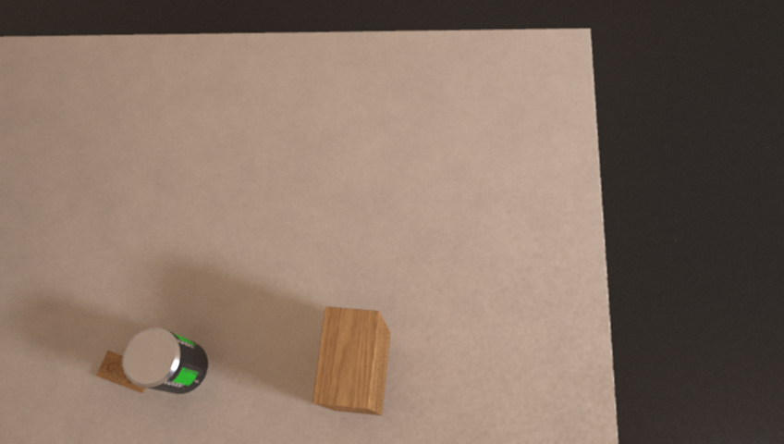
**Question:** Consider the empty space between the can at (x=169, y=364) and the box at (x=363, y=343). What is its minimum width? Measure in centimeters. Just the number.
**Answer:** 18.4

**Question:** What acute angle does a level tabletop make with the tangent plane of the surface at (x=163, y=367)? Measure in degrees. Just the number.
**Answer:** 0

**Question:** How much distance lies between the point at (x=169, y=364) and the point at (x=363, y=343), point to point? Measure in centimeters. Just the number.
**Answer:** 25.2

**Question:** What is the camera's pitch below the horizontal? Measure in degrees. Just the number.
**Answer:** 70

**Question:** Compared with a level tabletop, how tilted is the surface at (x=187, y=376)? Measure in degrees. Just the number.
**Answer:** 90

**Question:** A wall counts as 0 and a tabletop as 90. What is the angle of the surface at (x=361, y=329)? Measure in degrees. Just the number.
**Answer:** 90

